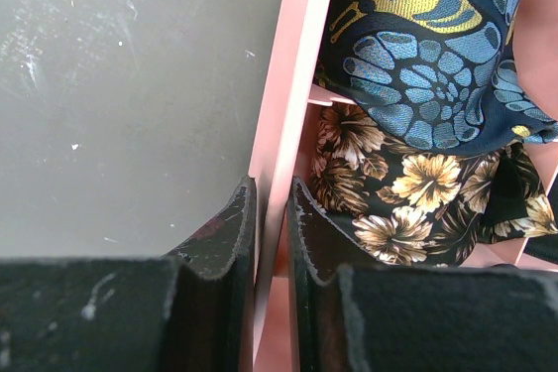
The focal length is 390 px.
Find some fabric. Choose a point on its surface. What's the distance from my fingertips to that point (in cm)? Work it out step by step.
Where the fingertips would meet: at (274, 190), depth ≈ 14.9 cm
Fabric: at (419, 207), depth ≈ 17.2 cm
Forward = object depth - fingertip depth = 17.2 - 14.9 = 2.3 cm
Right of the fingertips ≈ 6.4 cm
Down from the fingertips ≈ 1.1 cm
Distance = √(forward² + right² + down²) = √(2.3² + 6.4² + 1.1²) = 6.9 cm
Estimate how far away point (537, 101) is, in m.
0.18
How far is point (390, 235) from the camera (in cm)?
17.5
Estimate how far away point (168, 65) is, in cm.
17.9
